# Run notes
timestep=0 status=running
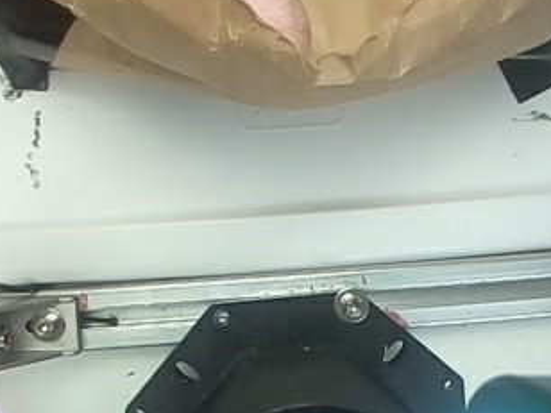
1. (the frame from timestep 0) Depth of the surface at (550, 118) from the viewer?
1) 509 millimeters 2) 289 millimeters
2)
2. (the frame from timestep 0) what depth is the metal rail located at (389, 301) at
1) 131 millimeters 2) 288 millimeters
2)
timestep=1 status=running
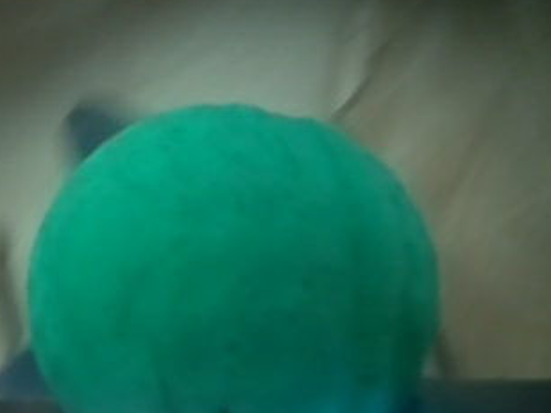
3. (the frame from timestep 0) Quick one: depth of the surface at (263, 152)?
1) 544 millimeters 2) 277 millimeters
2)
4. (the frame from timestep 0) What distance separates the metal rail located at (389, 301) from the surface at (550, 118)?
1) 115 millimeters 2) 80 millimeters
1)
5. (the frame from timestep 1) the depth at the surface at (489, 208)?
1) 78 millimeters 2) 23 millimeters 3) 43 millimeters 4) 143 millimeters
4)
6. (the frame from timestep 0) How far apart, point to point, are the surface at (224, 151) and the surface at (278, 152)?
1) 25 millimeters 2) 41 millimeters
1)
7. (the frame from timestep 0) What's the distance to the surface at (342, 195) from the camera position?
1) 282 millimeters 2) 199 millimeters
1)
